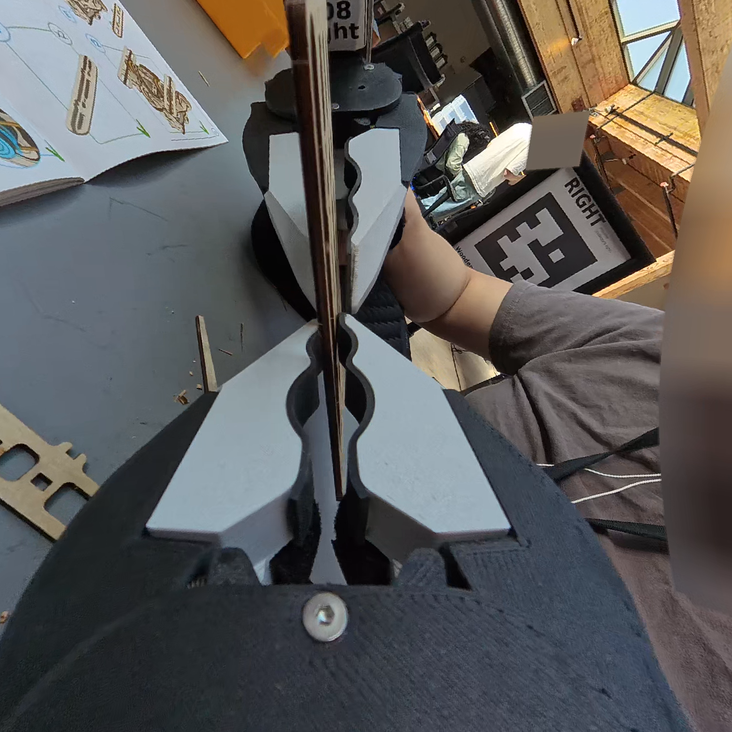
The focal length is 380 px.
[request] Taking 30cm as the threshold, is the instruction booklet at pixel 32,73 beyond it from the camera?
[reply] No.
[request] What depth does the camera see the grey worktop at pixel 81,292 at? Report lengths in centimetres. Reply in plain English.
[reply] Relative to the camera, the grey worktop at pixel 81,292 sits at a depth of 13.1cm.
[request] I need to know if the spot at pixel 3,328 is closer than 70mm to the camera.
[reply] No.
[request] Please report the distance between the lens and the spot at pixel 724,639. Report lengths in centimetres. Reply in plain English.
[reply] The camera is separated from the spot at pixel 724,639 by 25.1cm.
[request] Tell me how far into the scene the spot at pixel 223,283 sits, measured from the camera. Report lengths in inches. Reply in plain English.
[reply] In this image, the depth of the spot at pixel 223,283 is roughly 7.9in.
